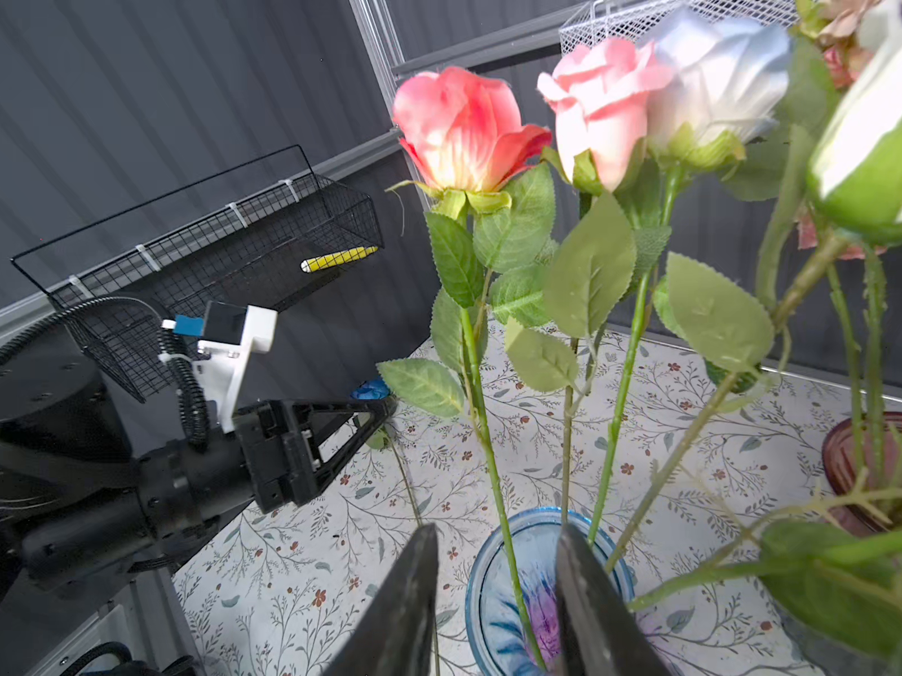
Which horizontal and vertical shift centers the end effector on the stem near (643, 285) (cm)? Reply in plain English. -> Adjust 7.7 cm right and 1.9 cm up.
Along the gripper's pointing direction, would the blue-to-purple vase lie beyond a 3.2 cm advance? -> yes
how far is the stem near (643, 285) in front of gripper along the direction its pointing
(Unit: cm) Reply in plain English. -> 12.1 cm forward.
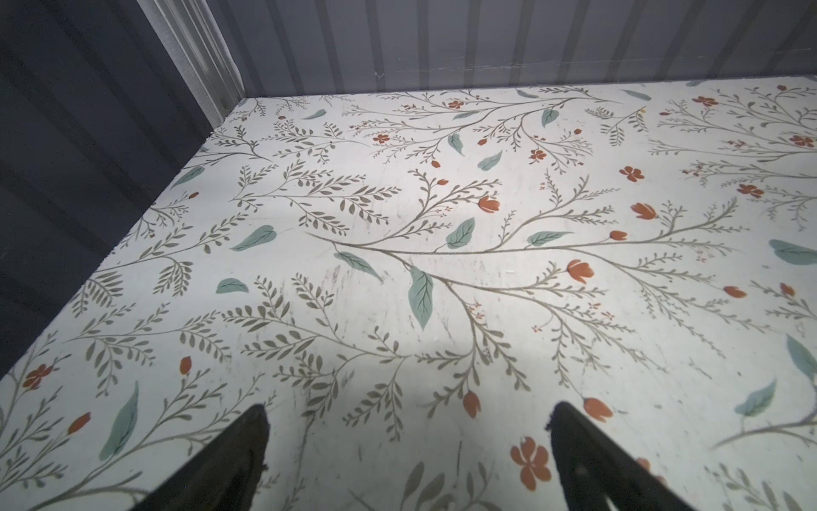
Which horizontal and vertical shift centers the end effector on the leaf near (123, 426) (cm)? Reply in plain English. -> Adjust 14.1 cm left and 4.7 cm down.
Along the gripper's pointing direction, would the leaf near (123, 426) lie beyond a 2 cm advance? -> yes
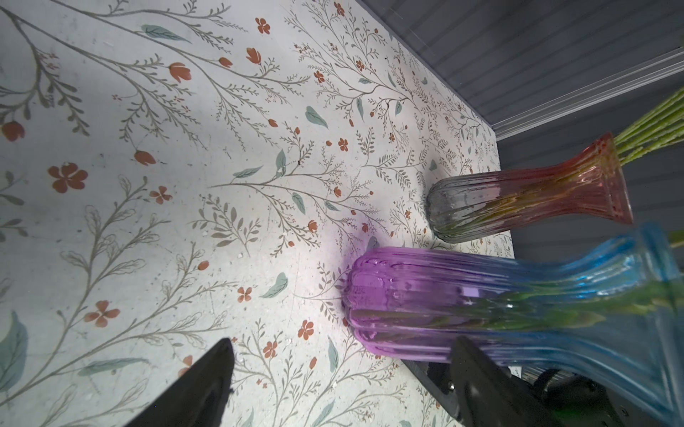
Along the gripper's pointing direction, would the leaf near (281, 280) lie beyond a 14 cm advance? -> no
